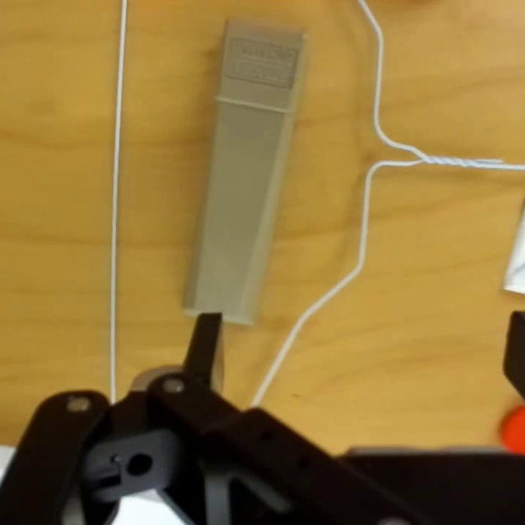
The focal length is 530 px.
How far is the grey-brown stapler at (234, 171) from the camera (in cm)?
24.7
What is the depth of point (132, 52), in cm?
25.5
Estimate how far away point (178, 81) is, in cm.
25.6
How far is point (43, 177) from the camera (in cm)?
26.1
